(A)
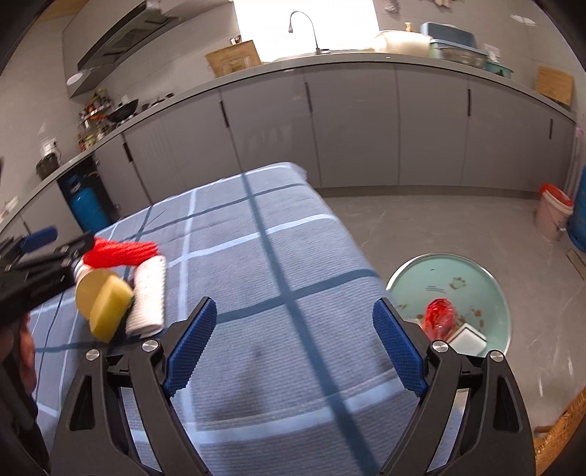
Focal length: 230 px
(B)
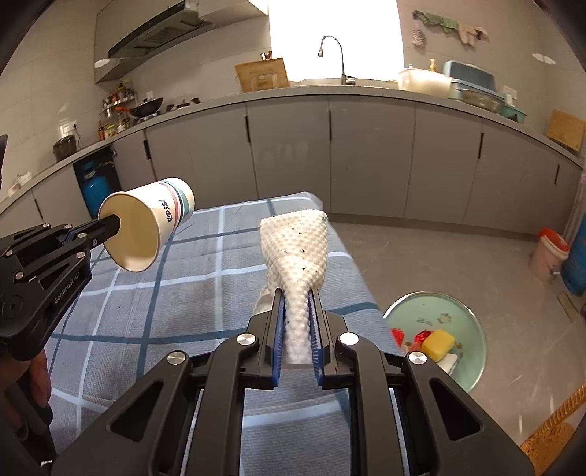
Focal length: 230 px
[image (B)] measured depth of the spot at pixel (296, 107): 0.970 m
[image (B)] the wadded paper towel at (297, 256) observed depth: 0.131 m
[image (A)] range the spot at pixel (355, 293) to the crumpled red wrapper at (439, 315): 0.281 m
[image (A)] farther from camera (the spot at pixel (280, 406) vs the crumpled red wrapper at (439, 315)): the crumpled red wrapper at (439, 315)
